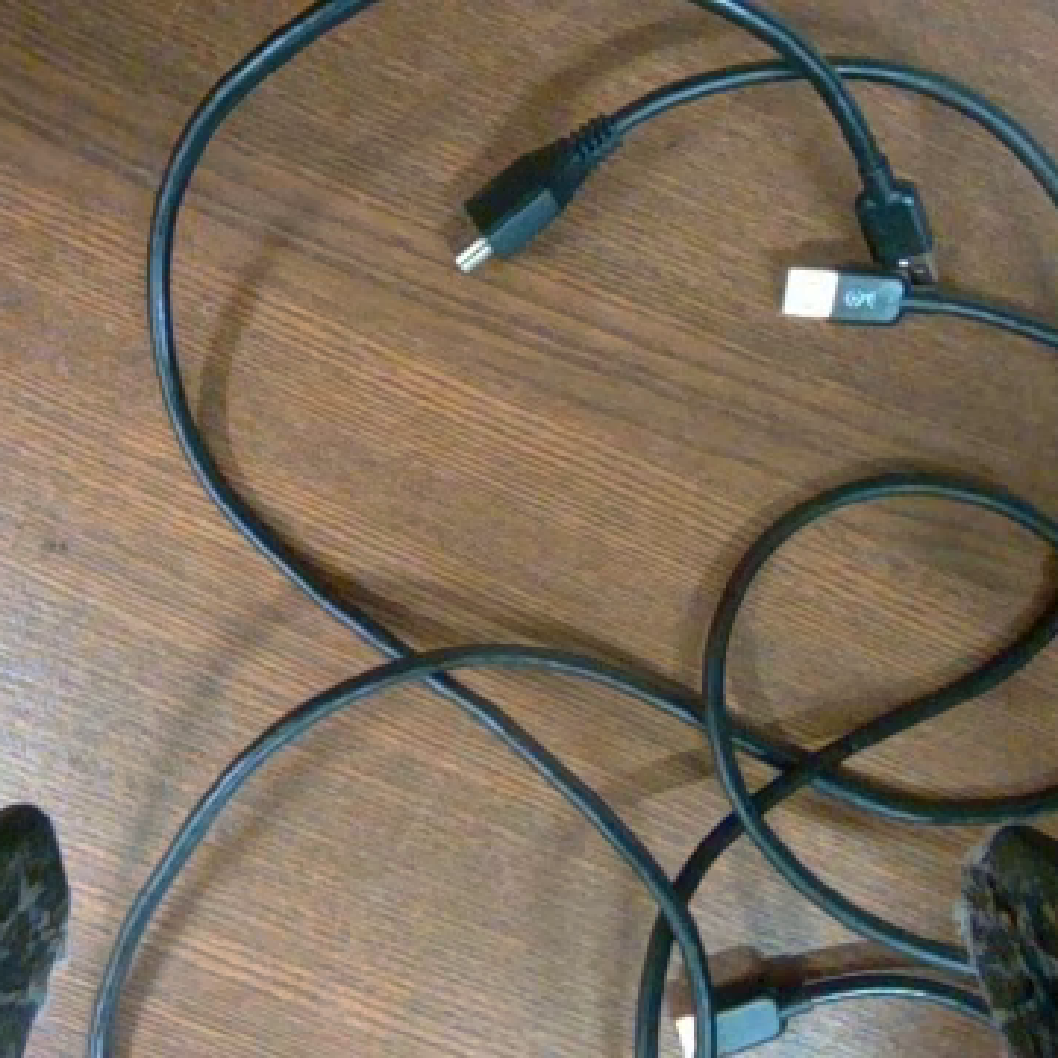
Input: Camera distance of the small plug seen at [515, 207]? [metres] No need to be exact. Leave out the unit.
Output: 0.24
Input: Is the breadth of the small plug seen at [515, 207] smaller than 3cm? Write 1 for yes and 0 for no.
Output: 1
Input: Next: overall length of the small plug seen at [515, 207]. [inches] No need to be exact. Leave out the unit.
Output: 2
